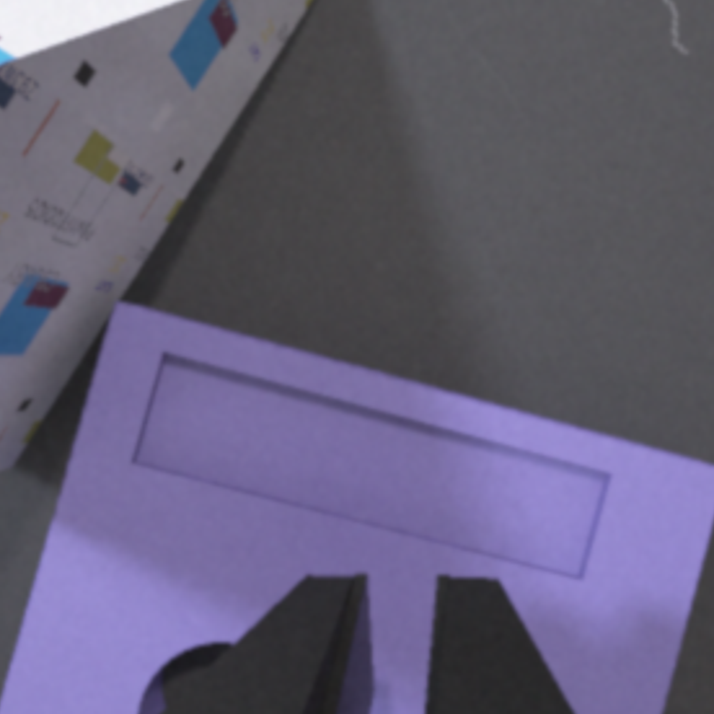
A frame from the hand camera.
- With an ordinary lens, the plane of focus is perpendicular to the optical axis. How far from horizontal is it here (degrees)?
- approximately 1 degree
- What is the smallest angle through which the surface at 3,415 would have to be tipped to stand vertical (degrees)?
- approximately 0 degrees
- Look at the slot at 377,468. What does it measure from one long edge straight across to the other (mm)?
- approximately 20 millimeters
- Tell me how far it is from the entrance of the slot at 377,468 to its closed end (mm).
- approximately 4 millimeters
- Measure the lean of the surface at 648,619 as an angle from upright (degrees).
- approximately 90 degrees
